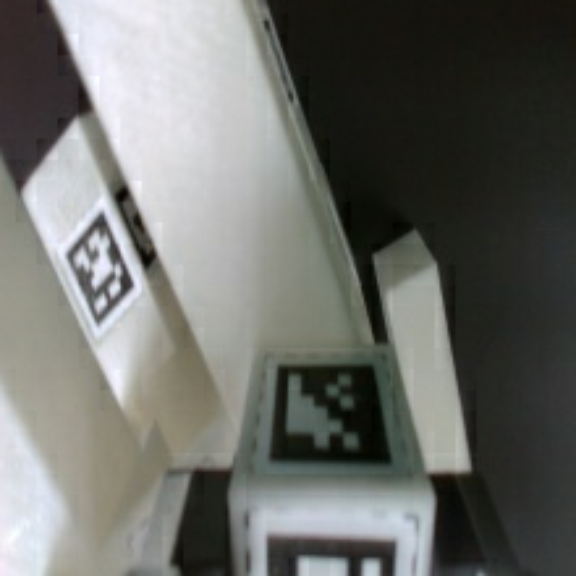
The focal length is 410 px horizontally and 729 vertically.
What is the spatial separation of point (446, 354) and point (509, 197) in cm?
5.6

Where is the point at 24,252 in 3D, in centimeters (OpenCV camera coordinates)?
(-7.1, -0.5, 11.3)

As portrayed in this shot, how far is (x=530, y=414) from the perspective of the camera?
0.204 meters

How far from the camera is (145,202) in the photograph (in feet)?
0.282

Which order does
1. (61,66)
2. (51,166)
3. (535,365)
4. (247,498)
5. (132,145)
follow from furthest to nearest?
(535,365) → (61,66) → (51,166) → (132,145) → (247,498)

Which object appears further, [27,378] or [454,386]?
[454,386]

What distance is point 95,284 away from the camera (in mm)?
166

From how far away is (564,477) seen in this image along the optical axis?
0.689 feet

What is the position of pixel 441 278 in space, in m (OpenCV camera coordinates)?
(0.071, -0.002, 0.192)

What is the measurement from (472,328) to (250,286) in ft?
0.475

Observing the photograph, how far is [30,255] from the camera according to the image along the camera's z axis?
115 mm

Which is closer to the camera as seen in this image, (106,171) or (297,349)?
(297,349)

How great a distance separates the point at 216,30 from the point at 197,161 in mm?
15

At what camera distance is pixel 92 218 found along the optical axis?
0.526 feet

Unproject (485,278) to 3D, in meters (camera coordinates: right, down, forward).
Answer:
(0.092, -0.002, 0.192)

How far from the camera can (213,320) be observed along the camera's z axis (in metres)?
0.090

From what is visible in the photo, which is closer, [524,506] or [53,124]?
[53,124]

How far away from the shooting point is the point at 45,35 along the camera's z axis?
0.176 m

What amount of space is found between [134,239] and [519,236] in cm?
16.8

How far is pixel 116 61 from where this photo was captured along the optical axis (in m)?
0.082

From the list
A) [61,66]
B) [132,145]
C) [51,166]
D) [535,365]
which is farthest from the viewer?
[535,365]

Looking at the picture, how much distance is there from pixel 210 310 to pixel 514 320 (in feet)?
0.535

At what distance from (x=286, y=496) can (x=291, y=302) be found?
0.032 m
